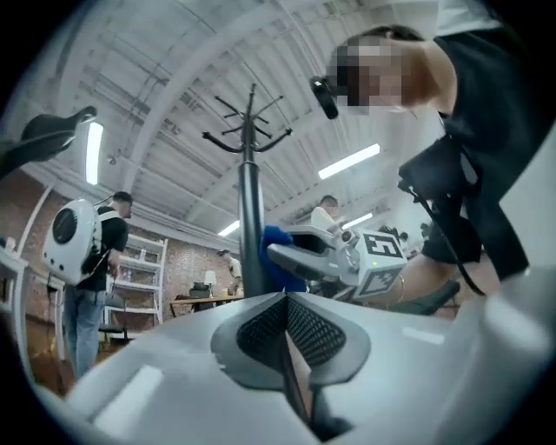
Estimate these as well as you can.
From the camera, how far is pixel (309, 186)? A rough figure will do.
~3.2 metres.
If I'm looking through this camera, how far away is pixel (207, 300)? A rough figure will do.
~0.9 metres.
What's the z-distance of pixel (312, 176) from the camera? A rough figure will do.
~2.9 metres.
